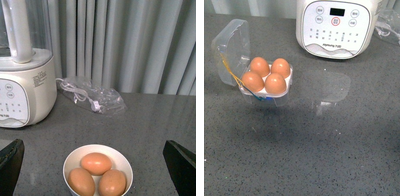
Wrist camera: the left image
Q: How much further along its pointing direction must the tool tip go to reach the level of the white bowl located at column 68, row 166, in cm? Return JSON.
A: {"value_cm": 14.2}
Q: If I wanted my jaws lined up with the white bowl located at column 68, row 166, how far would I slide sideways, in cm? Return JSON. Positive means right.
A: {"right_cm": -2.4}
